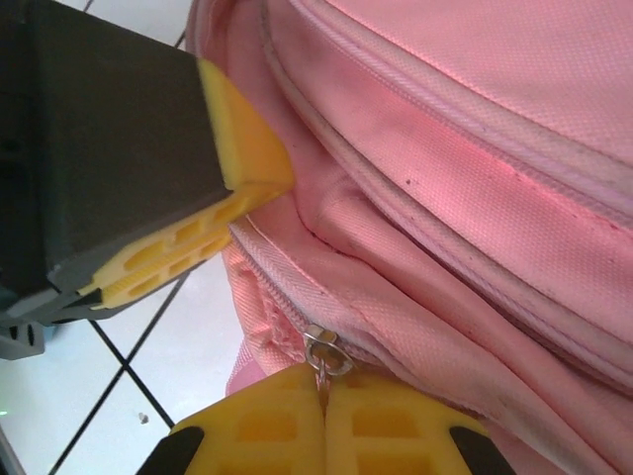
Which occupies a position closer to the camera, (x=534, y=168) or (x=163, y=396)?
(x=534, y=168)

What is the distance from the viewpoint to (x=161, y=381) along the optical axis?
0.20m

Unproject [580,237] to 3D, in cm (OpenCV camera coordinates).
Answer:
(5.7, -0.1, 8.3)

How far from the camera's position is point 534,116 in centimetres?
7.7

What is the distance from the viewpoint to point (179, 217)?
0.08m

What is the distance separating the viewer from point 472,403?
0.263ft

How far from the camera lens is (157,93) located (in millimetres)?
85

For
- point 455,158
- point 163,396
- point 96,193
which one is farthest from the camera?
point 163,396

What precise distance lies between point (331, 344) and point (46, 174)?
6.6 centimetres

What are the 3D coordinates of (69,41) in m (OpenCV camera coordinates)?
(-0.051, -0.041, 0.079)

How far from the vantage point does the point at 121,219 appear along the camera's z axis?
73 millimetres

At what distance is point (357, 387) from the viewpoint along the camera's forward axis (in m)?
0.08

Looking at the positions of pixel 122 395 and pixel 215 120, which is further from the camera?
pixel 122 395

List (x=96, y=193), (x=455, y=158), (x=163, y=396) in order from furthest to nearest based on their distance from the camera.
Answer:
(x=163, y=396) > (x=455, y=158) > (x=96, y=193)

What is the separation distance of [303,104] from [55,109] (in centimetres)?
6.8

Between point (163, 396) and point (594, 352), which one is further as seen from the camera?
point (163, 396)

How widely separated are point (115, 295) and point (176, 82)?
53 mm

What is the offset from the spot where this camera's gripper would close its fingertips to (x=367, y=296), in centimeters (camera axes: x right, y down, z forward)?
(1.0, -2.2, -0.2)

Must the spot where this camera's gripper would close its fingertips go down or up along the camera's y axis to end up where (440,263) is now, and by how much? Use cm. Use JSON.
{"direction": "up", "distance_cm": 2.9}

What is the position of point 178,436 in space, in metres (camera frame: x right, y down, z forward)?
(-0.022, 0.031, 0.061)

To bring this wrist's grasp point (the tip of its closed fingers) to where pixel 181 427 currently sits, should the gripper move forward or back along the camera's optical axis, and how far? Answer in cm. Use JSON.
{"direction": "back", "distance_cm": 2.9}

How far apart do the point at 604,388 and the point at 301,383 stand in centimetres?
7.4

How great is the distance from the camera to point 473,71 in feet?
0.28

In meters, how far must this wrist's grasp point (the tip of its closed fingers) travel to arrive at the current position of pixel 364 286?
0.03

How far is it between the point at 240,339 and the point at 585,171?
15.8 cm

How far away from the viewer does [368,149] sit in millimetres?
107
